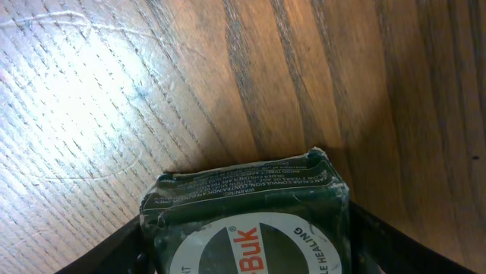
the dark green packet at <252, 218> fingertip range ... 1.1 in
